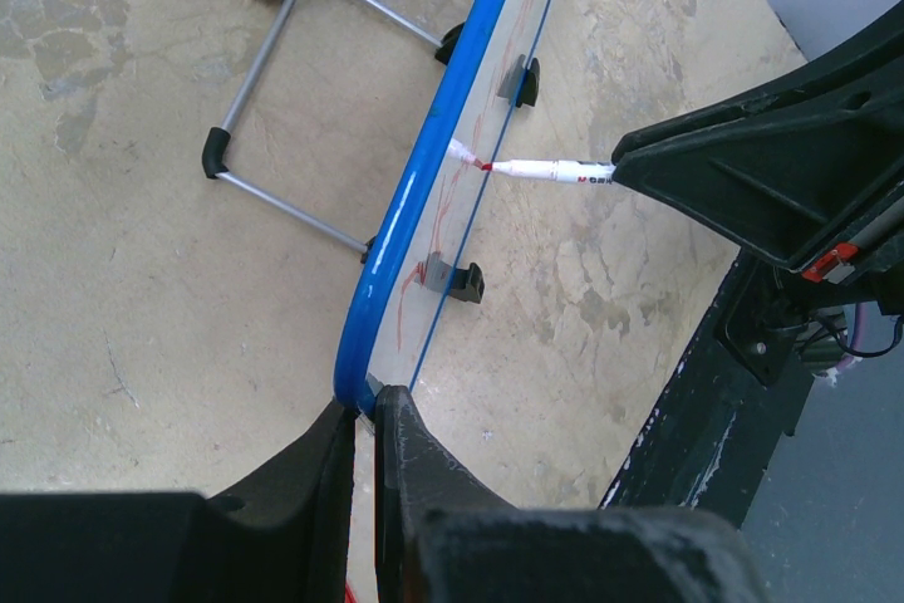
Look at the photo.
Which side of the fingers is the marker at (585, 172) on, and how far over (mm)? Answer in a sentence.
Lining my fingers up with the marker at (585, 172) takes a sideways move of 88 mm to the right.
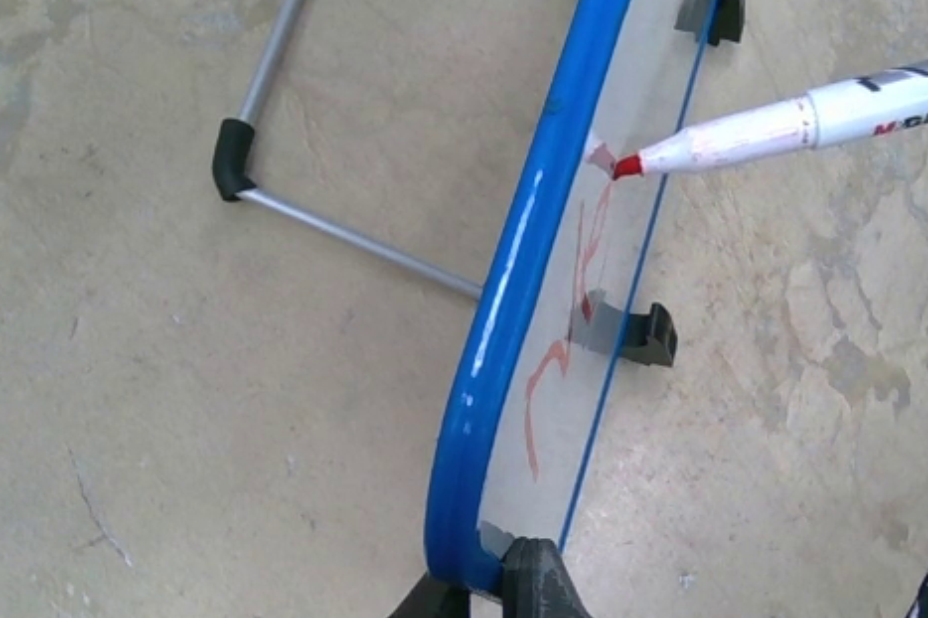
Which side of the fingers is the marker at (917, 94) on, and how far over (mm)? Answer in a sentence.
Lining my fingers up with the marker at (917, 94) takes a sideways move of 68 mm to the right.
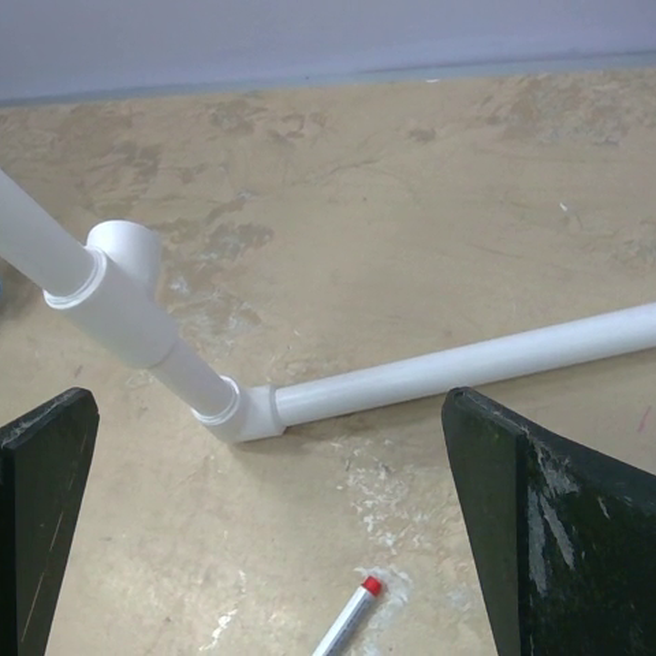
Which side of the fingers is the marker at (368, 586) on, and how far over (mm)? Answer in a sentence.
Lining my fingers up with the marker at (368, 586) takes a sideways move of 52 mm to the right.
